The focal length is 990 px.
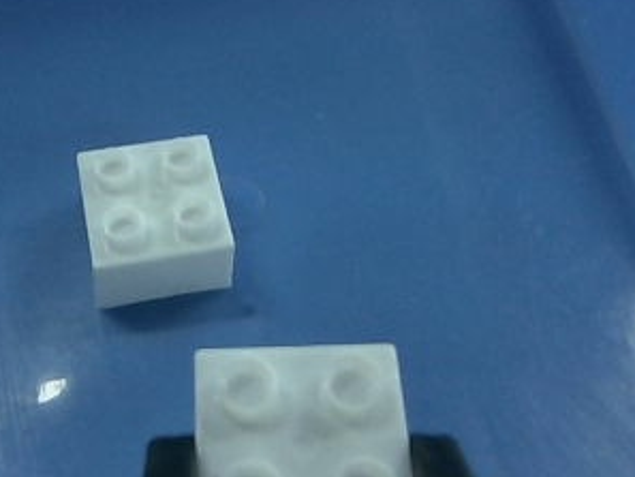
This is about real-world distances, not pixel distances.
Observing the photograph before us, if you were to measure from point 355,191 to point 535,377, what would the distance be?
0.062 m

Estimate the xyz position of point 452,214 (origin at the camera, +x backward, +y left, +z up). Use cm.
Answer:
(-25.8, -3.4, 0.6)

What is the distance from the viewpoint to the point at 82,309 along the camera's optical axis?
0.230 metres

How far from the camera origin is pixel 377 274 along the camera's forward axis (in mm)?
246

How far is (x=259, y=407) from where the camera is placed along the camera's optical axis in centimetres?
15.1

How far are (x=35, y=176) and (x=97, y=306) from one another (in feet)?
0.136

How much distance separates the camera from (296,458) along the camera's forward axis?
0.150 m

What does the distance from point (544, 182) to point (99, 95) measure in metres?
0.121

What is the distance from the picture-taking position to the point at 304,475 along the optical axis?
5.86 inches

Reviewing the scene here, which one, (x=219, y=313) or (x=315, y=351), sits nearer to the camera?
(x=315, y=351)

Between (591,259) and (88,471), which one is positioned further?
(591,259)

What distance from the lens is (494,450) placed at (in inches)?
8.90

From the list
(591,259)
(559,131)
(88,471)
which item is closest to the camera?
(88,471)

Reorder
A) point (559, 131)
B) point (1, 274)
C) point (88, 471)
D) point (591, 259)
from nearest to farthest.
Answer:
point (88, 471) < point (1, 274) < point (591, 259) < point (559, 131)

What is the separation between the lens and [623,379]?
240 millimetres

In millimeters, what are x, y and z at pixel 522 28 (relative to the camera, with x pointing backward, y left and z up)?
(-297, -61, 62)

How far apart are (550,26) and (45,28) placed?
5.85 inches

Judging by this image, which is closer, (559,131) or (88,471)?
(88,471)

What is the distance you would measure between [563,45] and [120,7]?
0.130m

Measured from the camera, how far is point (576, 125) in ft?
0.916

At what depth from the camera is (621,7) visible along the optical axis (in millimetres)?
283

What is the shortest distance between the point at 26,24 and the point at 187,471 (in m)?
0.170

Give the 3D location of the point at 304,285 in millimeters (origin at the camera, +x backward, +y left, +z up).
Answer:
(-241, 3, -11)
